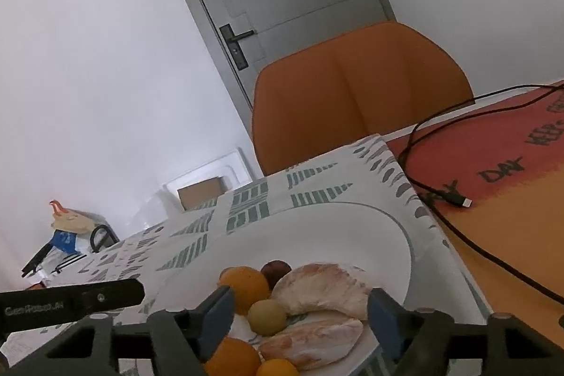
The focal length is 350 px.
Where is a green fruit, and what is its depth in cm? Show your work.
Location: (266, 315)
Endpoints: (249, 324), (284, 310)
Span in pixels = √((284 - 249)² + (324 - 310)²) = 38 px
Actual span ≈ 2.6 cm
Distance from the camera = focal length · actual span / span in pixels = 350 · 2.6 / 38 = 23.9 cm
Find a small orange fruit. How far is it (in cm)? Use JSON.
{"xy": [277, 375], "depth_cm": 17.6}
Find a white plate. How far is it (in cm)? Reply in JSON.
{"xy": [363, 237], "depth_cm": 25.5}
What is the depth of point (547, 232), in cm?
21.4
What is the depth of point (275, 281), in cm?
26.9
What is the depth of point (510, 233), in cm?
23.3
